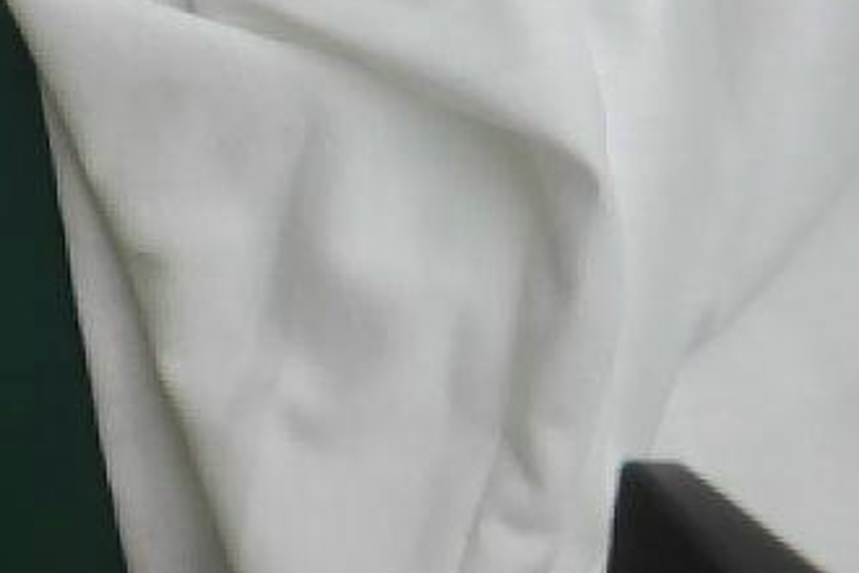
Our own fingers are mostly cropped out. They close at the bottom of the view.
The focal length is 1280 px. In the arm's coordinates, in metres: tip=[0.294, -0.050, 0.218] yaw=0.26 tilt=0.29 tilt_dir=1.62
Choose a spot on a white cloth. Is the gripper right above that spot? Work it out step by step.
White cloth: pixel (576, 58)
Spot straight below the gripper: (241, 325)
Offset right in the picture ≈ 0.068 m
Offset up in the picture ≈ 0.050 m
Picture right, in the arm's axes = (cos(yaw), sin(yaw)) = (cos(0.26), sin(0.26)) = (0.966, 0.257)
Picture up, in the arm's axes = (-sin(yaw), cos(yaw)) = (-0.257, 0.966)
Move = offset right × picture right + offset up × picture up = 0.068 × (0.966, 0.257) + 0.050 × (-0.257, 0.966) = (0.053, 0.066) m
Goal = tip + move = (0.294, -0.050) + (0.053, 0.066) = (0.347, 0.016) m
Distance to move = √(0.053² + 0.066²) = 0.085 m
Lined up (within 0.02 m)? 0.085 ≥ 0.02, so no
